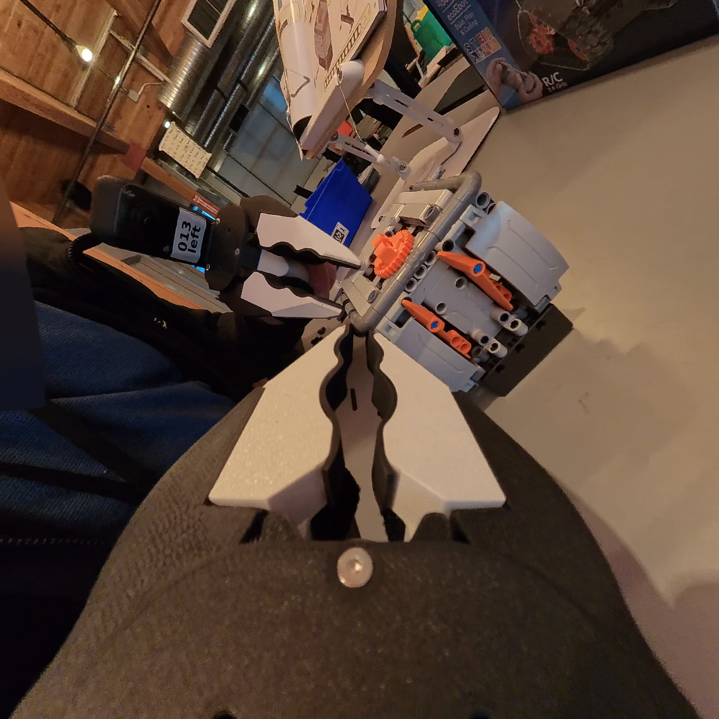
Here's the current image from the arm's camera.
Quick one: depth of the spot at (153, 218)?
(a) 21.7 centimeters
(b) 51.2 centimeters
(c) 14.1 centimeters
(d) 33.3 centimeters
(a) 21.7 centimeters
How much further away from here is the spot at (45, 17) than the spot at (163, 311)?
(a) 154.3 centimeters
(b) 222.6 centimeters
(b) 222.6 centimeters
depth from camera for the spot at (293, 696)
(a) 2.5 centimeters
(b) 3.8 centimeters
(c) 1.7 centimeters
(b) 3.8 centimeters
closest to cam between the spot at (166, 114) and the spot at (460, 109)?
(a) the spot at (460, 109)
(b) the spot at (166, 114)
(a) the spot at (460, 109)
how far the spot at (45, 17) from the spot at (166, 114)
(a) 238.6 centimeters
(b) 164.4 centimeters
(b) 164.4 centimeters
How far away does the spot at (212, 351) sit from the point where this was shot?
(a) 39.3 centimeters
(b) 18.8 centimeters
(a) 39.3 centimeters
